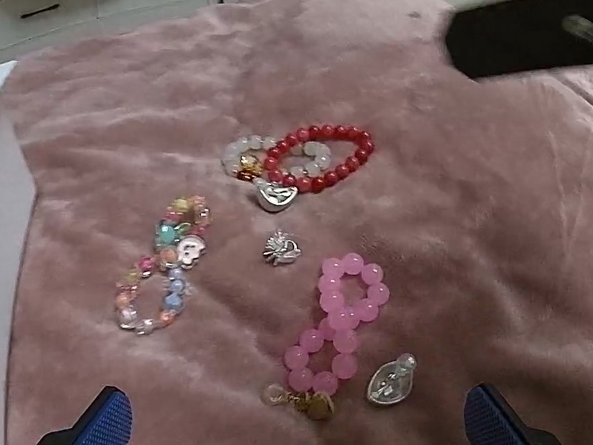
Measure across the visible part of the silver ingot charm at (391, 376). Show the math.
Actual size ≈ 2.2 cm
Edge pixels: (384, 406), (396, 360)
Apparent size = √((396 - 384)² + (406 - 360)²) = 48 px
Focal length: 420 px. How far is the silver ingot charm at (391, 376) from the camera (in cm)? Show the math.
Depth = focal length × actual size / apparent size = 420 × 2.2 / 48 = 19.3 cm
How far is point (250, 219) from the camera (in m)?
0.246
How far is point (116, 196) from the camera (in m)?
0.245
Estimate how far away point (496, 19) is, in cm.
7.1
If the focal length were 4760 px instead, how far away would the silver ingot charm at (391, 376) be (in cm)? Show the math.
Depth = focal length × actual size / apparent size = 4760 × 2.2 / 48 = 218.2 cm
